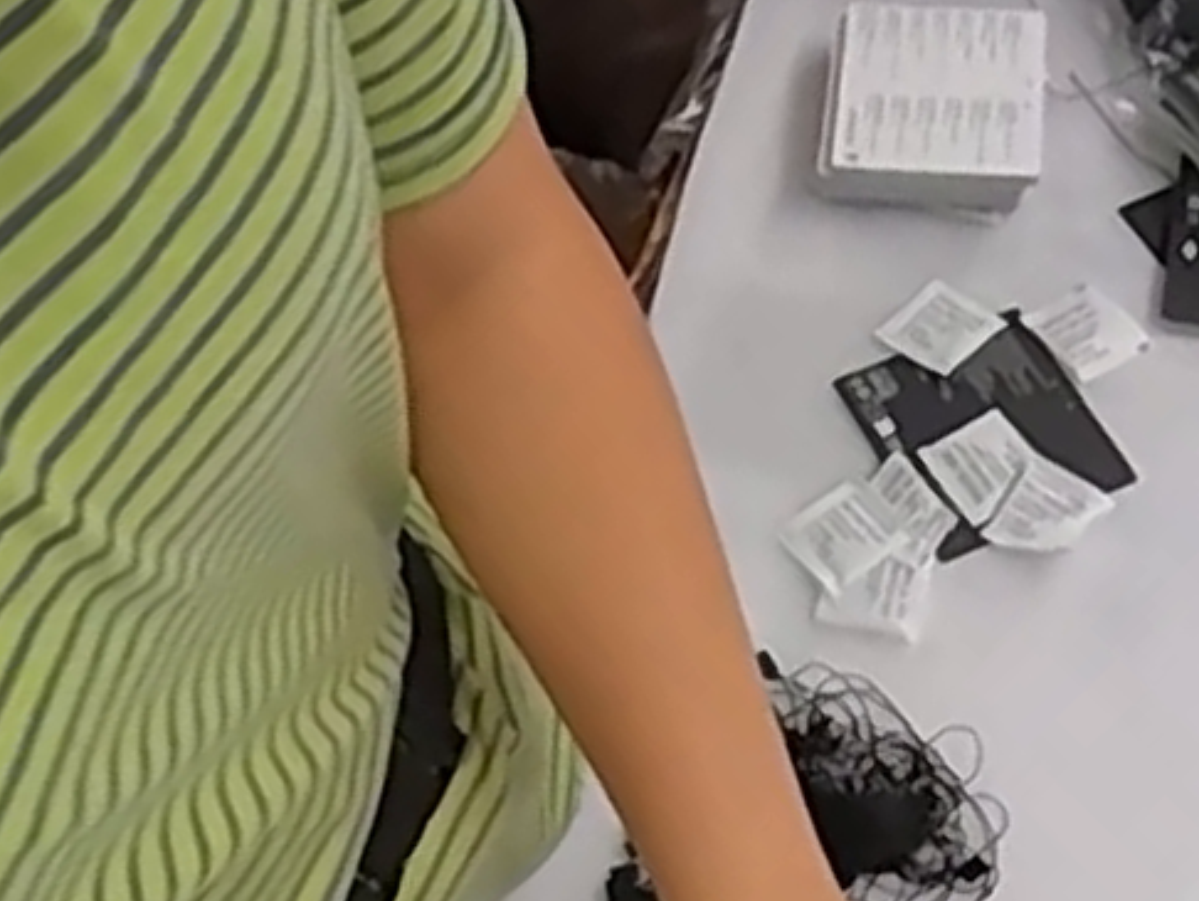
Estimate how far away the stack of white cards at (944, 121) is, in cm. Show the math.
Edges: (822, 109), (1044, 109)
Real span ≈ 9.9 cm
Span in pixels = 1044 - 822 = 222 px
Focal length ≈ 1610 px
Distance from the camera = focal length × real span / span in pixels = 1610 × 9.9 / 222 = 71.8 cm
